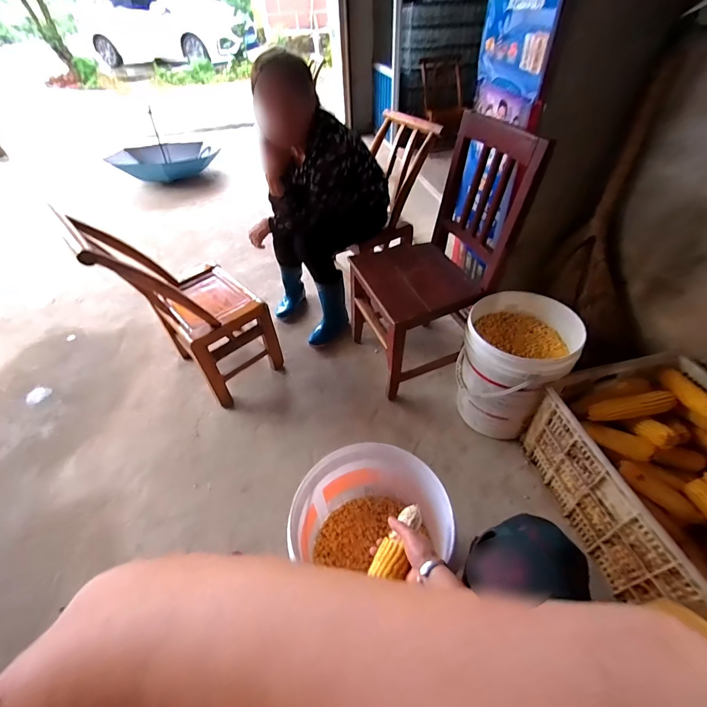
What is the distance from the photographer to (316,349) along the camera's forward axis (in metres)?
1.455

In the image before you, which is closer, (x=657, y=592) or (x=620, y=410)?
(x=657, y=592)

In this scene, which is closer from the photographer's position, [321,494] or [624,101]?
[321,494]

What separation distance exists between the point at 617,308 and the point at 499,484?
697 mm

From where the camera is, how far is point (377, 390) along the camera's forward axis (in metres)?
1.286

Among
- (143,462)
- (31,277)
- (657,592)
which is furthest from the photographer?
(31,277)

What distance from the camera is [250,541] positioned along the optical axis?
957 mm

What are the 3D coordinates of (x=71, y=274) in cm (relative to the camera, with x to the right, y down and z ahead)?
(-154.3, -43.2, 193.7)

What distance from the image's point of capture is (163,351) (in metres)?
1.463

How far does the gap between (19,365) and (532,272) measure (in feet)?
6.564

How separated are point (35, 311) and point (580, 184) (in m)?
2.283

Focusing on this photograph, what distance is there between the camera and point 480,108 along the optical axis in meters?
1.181

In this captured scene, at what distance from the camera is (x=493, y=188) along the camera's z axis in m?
0.987

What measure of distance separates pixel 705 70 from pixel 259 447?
4.884 feet

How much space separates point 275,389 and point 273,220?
0.605 meters

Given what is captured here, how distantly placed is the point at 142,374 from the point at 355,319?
865mm

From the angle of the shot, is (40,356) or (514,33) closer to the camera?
(514,33)

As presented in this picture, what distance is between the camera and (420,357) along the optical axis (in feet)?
4.635

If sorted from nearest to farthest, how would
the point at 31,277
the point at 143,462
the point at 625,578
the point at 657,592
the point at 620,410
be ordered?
the point at 657,592 → the point at 625,578 → the point at 620,410 → the point at 143,462 → the point at 31,277

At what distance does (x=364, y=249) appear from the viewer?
1450 millimetres

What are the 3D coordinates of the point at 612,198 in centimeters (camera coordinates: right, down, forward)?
(79.8, -47.9, 109.3)

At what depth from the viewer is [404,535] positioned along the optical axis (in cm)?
58.1

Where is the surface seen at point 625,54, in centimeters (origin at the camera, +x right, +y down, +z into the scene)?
(68.8, -75.8, 89.8)
